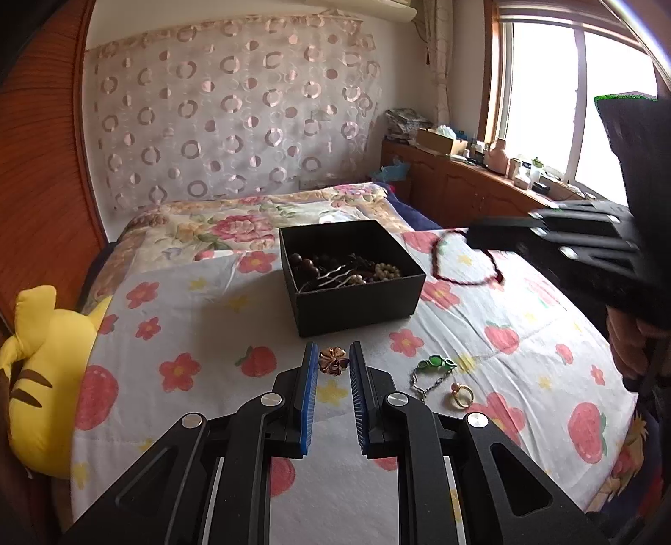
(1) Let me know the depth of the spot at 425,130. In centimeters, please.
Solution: approx. 166.1 centimeters
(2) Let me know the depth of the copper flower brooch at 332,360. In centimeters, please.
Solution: approx. 13.0 centimeters
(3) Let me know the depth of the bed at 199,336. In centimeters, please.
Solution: approx. 23.8 centimeters
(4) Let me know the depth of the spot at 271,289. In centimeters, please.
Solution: approx. 30.5 centimeters
